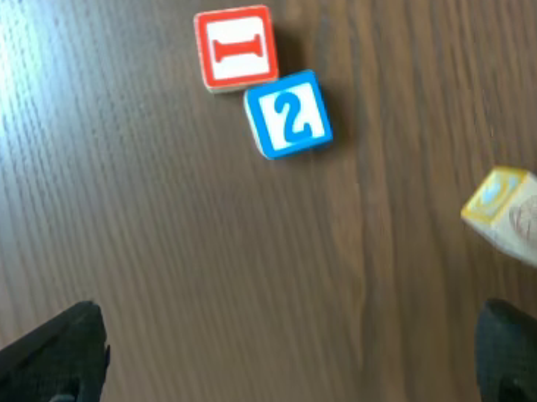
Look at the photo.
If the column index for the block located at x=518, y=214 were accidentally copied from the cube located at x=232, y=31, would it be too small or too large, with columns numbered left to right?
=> too small
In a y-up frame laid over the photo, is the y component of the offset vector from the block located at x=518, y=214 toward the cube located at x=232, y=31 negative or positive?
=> positive
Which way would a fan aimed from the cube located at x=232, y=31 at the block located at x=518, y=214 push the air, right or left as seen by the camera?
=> right
